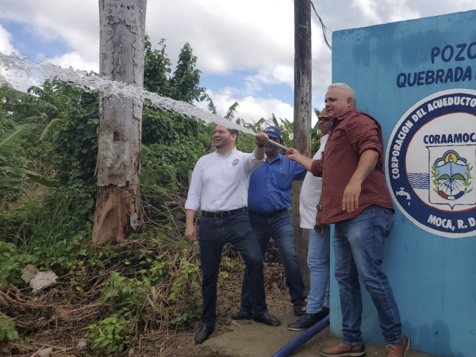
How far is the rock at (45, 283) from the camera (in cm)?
485.9
